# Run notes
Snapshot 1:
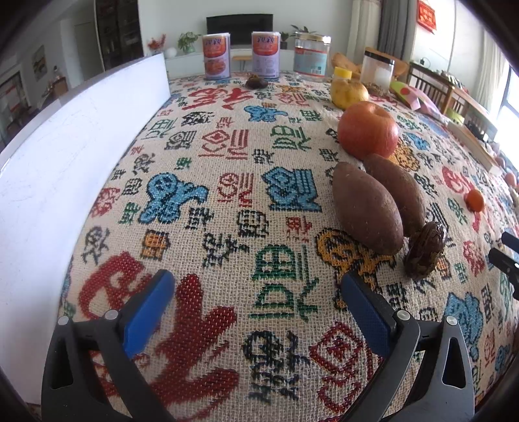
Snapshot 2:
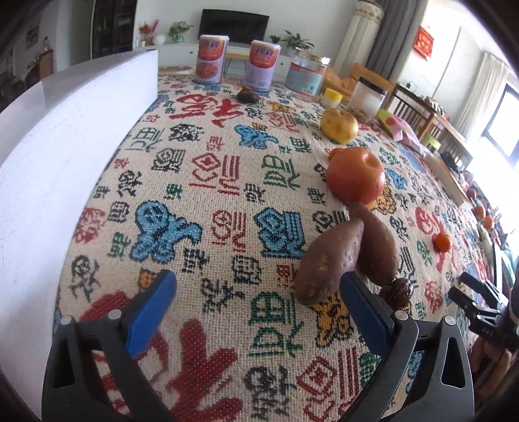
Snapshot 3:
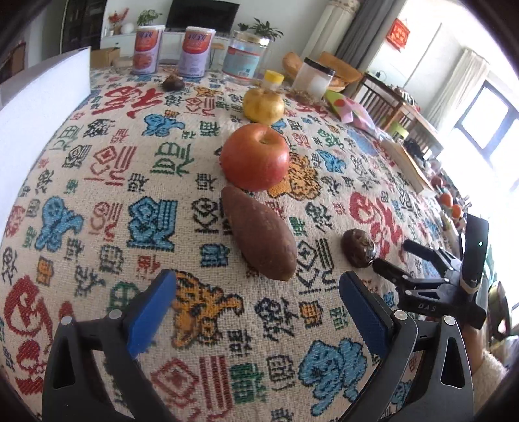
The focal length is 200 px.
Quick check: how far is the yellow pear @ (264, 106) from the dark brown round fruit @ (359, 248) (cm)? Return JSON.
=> {"value_cm": 22.7}
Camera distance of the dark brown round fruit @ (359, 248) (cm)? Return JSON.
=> {"value_cm": 18.3}
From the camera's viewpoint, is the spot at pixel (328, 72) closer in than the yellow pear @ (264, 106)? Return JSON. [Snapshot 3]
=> {"value": false}
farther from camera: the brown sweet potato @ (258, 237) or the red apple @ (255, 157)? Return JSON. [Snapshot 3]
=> {"value": "red apple"}
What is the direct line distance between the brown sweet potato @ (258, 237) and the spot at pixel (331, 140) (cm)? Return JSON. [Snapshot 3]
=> {"value_cm": 31.1}
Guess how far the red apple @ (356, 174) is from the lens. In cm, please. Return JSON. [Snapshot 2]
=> {"value_cm": 18.3}
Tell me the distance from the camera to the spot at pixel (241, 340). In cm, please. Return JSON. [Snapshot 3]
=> {"value_cm": 12.1}
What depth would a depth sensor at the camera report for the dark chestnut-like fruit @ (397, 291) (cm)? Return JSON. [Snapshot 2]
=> {"value_cm": 11.4}
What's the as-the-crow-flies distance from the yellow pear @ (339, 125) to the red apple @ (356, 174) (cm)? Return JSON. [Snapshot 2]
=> {"value_cm": 14.1}
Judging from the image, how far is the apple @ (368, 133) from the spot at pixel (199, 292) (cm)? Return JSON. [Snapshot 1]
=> {"value_cm": 19.2}
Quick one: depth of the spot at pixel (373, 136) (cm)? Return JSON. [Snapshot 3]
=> {"value_cm": 50.9}
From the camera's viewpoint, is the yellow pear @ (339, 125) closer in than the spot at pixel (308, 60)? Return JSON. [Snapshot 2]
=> {"value": true}
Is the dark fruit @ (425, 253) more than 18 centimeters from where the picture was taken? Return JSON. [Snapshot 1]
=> {"value": false}
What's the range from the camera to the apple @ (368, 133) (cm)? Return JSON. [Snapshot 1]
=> {"value_cm": 15.8}
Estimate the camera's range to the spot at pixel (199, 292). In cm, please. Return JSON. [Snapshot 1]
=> {"value_cm": 10.7}
